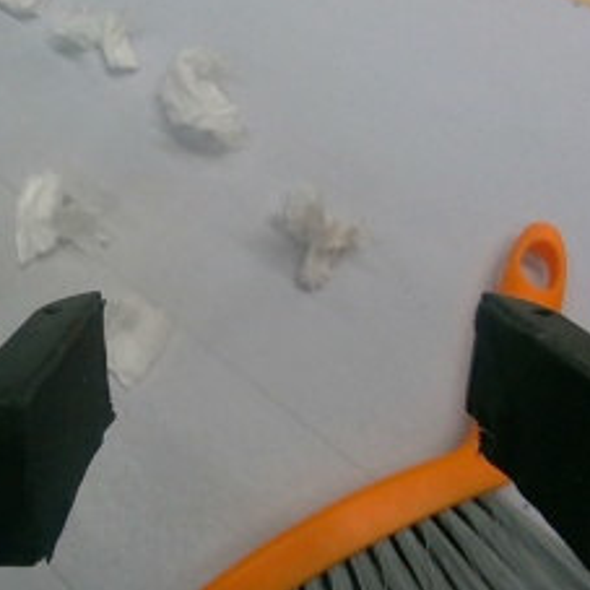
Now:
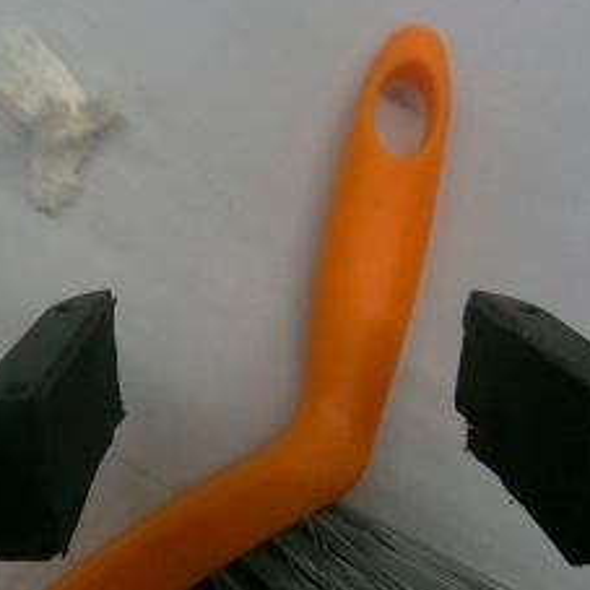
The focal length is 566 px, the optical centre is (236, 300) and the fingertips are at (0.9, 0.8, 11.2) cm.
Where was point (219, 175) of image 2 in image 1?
[416, 288]
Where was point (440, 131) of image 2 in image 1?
[561, 280]
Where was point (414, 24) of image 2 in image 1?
[542, 221]
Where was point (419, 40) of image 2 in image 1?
[546, 229]
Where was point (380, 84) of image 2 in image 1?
[524, 249]
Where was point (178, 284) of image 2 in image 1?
[385, 347]
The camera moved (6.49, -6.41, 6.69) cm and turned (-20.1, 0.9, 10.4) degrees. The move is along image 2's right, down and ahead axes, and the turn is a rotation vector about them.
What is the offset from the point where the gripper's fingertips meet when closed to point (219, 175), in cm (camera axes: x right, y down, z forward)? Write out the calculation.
Same point in image 1: (416, 288)
Lens distortion: small
Without the rotation = (416, 288) rotated by (20.1, -0.9, -10.4) degrees = (396, 45)
Shift in x = 396 - 219 = 177 px
Pixels from centre = 396 - 236 = 160 px
Depth = (focal length * move right - pixels from centre * move ahead) / shift = (566 * 6.49 - 160 * 6.69) / 177 = (3673.34 - 1070.4) / 177 = 2602.94 / 177 = 14.7 cm
Right of the camera = (x - centre x) * depth / focal length = (219 - 236) * 14.7 / 566 = -0.4 cm
Down from the camera = (y - centre y) * depth / focal length = (175 - 300) * 14.7 / 566 = -3.2 cm
From the fingertips = (right, down, depth) - fingertips = (-0.4, -3.2, 14.7) - (0.9, 0.8, 11.2) = (-1.3, -4.0, 3.5) cm
Between the fingers? no
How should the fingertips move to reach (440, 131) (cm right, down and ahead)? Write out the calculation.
Same point in image 1: (561, 280)
Lens distortion: small
Without the rotation = (561, 280) rotated by (20.1, -0.9, -10.4) degrees = (552, 6)
Shift in y = 6 - 131 = -125 px
Pixels from centre = 6 - 300 = -294 px
Depth = (focal length * move down - pixels from centre * move ahead) / shift = (566 * (-6.41) - (-294) * 6.69) / (-125) = (-3628.06 - (-1966.86)) / (-125) = -1661.2 / (-125) = 13.3 cm
Right of the camera = (x - centre x) * depth / focal length = (440 - 236) * 13.3 / 566 = 4.8 cm
Down from the camera = (y - centre y) * depth / focal length = (131 - 300) * 13.3 / 566 = -4.0 cm
From the fingertips = (right, down, depth) - fingertips = (4.8, -4.0, 13.3) - (0.9, 0.8, 11.2) = (3.9, -4.8, 2.1) cm
Between the fingers? no
